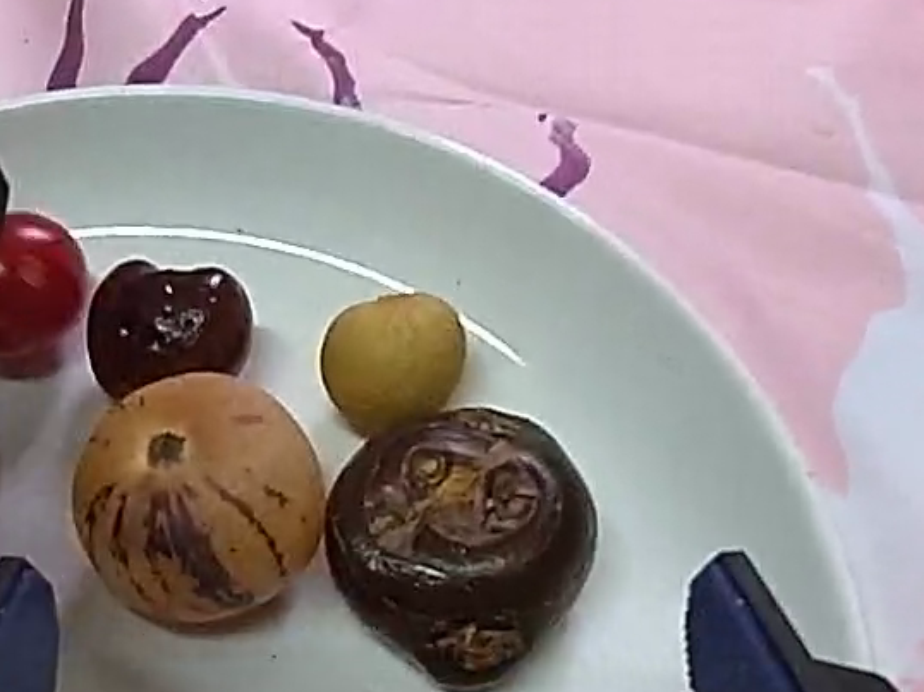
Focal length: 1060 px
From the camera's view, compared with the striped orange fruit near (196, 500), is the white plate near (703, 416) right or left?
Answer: right
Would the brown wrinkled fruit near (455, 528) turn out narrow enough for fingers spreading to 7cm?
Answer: yes
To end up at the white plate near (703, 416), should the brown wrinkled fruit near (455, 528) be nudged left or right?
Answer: right
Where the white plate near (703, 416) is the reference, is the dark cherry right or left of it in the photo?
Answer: left
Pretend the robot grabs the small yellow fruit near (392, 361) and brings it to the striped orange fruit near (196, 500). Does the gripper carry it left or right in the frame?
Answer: left
